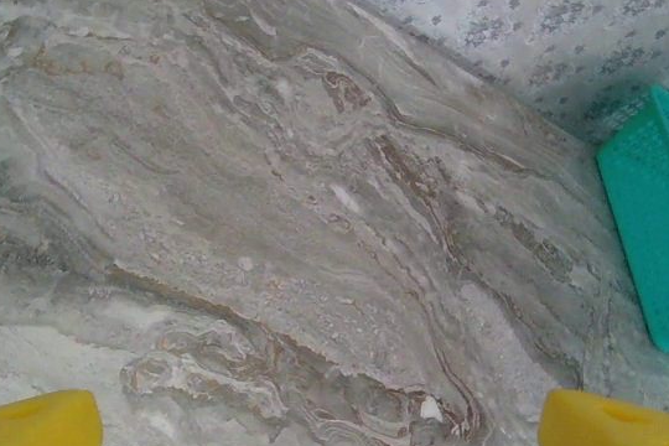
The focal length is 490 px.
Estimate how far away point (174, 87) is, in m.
0.364
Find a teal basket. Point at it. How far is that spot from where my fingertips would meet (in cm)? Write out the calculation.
Where the fingertips would meet: pixel (318, 417), depth ≈ 9.3 cm
Teal basket: pixel (651, 162), depth ≈ 58.7 cm
Ahead = object depth - fingertip depth = 58.7 - 9.3 = 49.4 cm
Right of the fingertips ≈ 41.3 cm
Down from the fingertips ≈ -12.3 cm
Total distance = sqrt(ahead^2 + right^2 + down^2) = sqrt(49.4^2 + 41.3^2 + (-12.3)^2) = 65.6 cm
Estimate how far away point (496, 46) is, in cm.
60.1
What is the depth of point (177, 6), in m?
0.397
